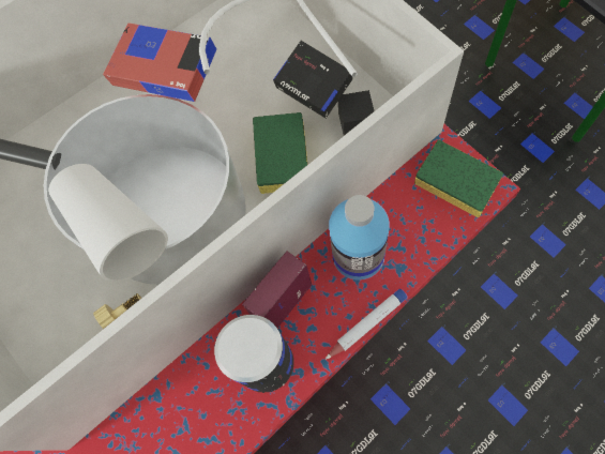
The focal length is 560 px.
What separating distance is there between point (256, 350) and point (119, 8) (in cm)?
50.1

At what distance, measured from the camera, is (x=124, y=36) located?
26.95 inches

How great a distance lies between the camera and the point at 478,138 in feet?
5.592

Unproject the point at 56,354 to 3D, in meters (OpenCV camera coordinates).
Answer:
(-0.285, 0.150, 0.690)

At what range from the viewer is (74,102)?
820 mm

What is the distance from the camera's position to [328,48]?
0.821 m

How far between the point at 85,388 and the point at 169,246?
15.7 cm

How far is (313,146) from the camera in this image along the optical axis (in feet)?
2.505

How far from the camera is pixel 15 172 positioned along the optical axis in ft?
2.578

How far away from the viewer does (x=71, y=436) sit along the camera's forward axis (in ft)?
2.056

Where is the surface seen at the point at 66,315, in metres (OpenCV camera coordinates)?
(-0.280, 0.106, 0.707)

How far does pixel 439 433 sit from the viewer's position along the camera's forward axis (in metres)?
1.401

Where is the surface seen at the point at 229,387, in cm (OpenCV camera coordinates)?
(-8.3, 18.6, 65.9)

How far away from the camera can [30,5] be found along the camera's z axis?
69.0cm

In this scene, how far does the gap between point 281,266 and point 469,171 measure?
279mm

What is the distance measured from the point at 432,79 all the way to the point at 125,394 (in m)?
0.488

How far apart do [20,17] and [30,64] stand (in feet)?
0.222
